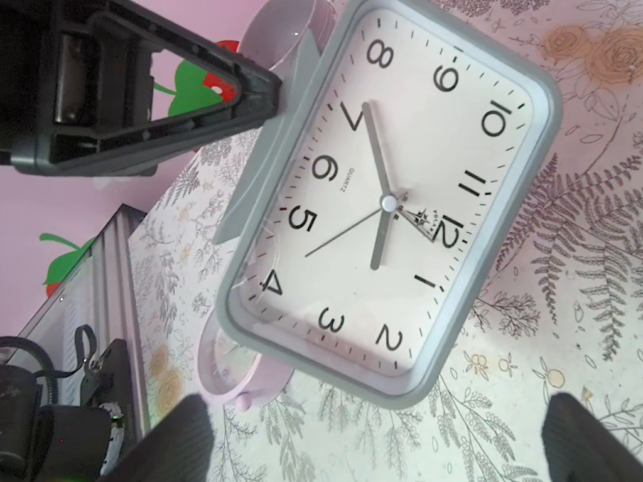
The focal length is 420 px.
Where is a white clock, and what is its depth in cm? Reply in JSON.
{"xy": [399, 154], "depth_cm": 16.4}
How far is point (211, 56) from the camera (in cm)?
14.3
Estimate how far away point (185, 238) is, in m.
0.487
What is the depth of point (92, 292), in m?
0.556
